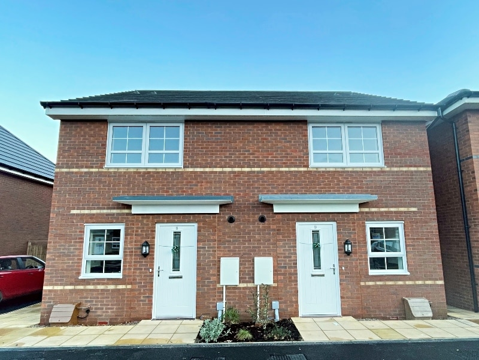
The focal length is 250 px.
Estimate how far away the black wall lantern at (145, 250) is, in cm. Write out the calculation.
Edge pixels: (145, 240), (144, 257)
Real size ≈ 39.5 cm
Size in the image = √((145 - 144)² + (257 - 240)²) = 17 px
Depth = focal length × real size / size in the image = 250 × 39.5 / 17 = 580.9 cm
